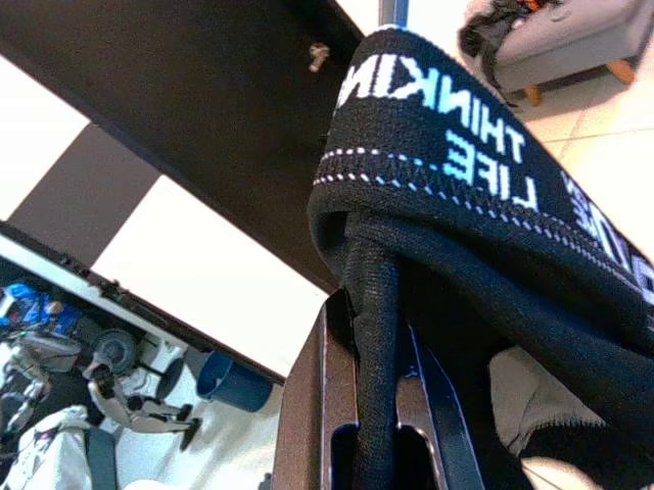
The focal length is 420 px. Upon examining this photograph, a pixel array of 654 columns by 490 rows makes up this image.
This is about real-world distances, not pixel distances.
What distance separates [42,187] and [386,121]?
1.17m

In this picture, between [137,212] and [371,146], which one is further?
[137,212]

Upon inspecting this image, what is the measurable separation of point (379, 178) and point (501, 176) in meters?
0.03

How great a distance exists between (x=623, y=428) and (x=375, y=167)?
76mm

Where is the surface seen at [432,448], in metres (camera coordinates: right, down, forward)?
(0.015, 0.030, 0.060)

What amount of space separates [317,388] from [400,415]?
1.4cm

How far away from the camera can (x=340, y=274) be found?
0.283 ft

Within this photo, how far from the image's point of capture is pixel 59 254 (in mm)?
1023

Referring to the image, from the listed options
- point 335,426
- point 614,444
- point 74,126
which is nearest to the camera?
point 335,426

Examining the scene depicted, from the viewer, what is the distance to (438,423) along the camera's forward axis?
64 mm

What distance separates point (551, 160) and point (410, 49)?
40 mm

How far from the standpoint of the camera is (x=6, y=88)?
3.187 feet

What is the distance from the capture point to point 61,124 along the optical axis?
1.02 meters

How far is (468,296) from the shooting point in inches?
2.99

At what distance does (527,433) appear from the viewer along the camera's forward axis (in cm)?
9.3

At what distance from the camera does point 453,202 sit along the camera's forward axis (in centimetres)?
7.3

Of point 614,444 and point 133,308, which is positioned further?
point 133,308

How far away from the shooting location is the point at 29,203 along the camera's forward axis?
98.8 cm

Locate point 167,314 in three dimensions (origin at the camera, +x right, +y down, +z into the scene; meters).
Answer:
(-0.457, 0.200, 1.153)

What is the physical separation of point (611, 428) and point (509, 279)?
0.135ft

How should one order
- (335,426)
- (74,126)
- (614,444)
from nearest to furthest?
(335,426) < (614,444) < (74,126)

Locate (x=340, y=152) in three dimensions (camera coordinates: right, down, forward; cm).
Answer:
(0.2, -1.7, 7.8)

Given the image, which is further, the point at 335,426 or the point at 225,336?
the point at 225,336
